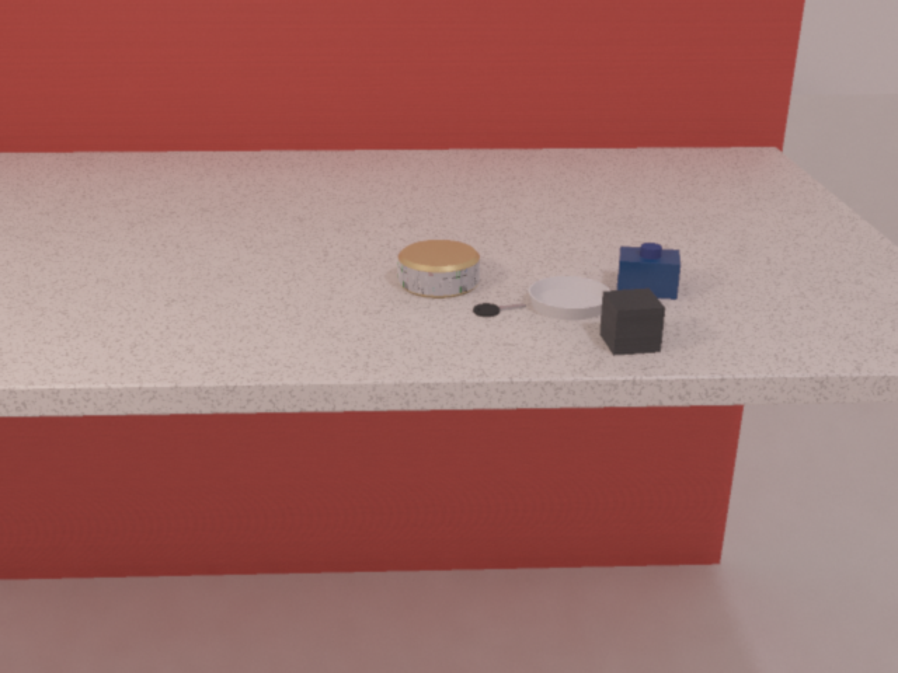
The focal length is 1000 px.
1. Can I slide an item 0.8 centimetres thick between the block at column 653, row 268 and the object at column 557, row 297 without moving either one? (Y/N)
Y
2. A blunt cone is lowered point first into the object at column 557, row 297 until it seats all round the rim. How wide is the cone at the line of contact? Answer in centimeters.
Approximately 7.8 centimetres
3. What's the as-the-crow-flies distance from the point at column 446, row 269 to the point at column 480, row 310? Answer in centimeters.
Approximately 5.6 centimetres
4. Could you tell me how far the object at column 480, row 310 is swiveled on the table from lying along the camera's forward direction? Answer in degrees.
Approximately 56°
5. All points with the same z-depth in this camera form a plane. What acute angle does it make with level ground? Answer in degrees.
Approximately 64°
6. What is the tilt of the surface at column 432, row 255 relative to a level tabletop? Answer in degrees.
Approximately 0°
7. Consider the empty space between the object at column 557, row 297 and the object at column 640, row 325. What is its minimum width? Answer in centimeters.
Approximately 3.0 centimetres
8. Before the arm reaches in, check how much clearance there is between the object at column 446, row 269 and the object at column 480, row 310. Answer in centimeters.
Approximately 2.9 centimetres
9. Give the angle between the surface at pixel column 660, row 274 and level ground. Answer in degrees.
Approximately 90°
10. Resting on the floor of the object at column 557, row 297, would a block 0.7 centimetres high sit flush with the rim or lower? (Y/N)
Y
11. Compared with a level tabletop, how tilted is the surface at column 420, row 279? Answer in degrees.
Approximately 90°
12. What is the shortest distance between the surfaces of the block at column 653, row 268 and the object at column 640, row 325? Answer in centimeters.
Approximately 8.0 centimetres
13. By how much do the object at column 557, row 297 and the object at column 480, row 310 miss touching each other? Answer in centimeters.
Approximately 0.6 centimetres
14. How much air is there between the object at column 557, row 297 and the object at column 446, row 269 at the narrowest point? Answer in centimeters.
Approximately 5.8 centimetres
